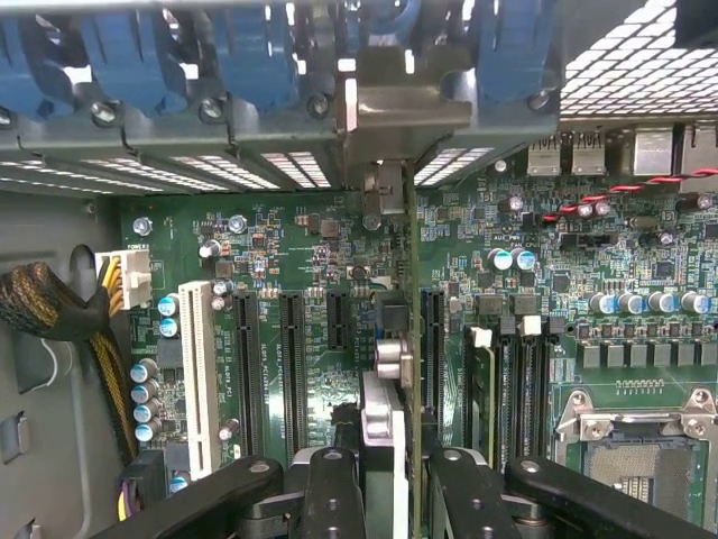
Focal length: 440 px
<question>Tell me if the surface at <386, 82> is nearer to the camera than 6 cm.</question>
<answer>no</answer>
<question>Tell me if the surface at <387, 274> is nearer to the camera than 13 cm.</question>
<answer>no</answer>
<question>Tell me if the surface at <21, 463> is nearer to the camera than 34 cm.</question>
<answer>yes</answer>
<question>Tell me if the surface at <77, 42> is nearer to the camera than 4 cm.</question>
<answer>no</answer>
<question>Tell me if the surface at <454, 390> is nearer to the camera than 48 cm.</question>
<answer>yes</answer>
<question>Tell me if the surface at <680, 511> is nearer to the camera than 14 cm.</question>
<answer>no</answer>
